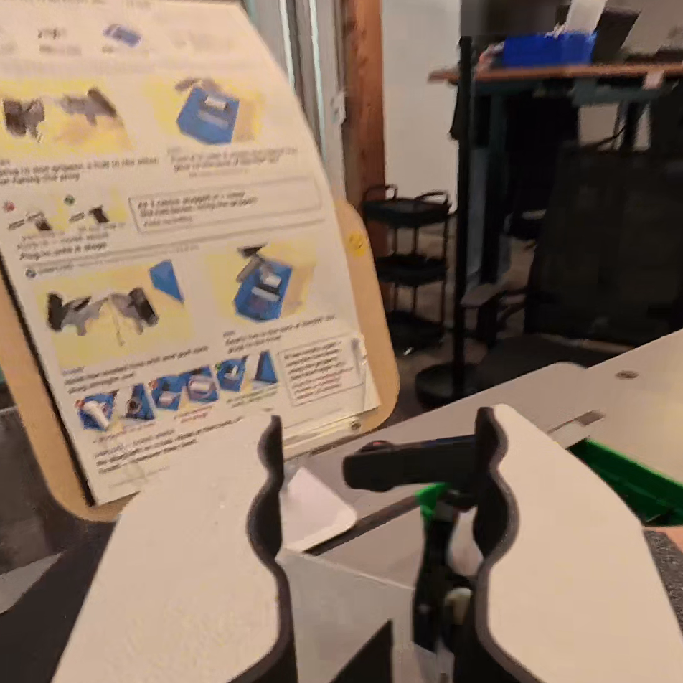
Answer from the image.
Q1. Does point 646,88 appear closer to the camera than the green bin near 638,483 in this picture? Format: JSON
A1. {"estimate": false}

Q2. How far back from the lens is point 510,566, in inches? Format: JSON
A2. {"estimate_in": 3.0}

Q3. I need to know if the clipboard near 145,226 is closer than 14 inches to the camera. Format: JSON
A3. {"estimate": false}

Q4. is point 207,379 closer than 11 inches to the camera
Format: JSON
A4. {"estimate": false}

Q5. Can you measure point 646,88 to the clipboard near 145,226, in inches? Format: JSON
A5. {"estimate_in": 115.0}

